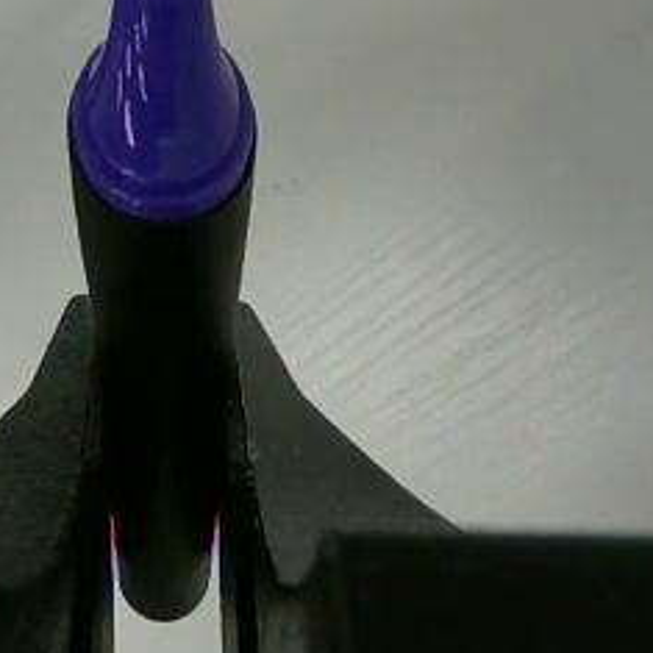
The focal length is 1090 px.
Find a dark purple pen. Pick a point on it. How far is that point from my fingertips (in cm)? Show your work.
Where the fingertips would meet: pixel (172, 333), depth ≈ 14.9 cm
Dark purple pen: pixel (156, 109), depth ≈ 8.7 cm
Ahead = object depth − fingertip depth = 8.7 − 14.9 = -6.2 cm
Right of the fingertips ≈ 0.0 cm
Down from the fingertips ≈ -2.6 cm
Total distance = √(ahead² + right² + down²) = √((-6.2)² + 0.0² + (-2.6)²) = 6.7 cm
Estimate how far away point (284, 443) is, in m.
0.096
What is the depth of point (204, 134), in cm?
8.8
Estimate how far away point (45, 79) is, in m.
0.344
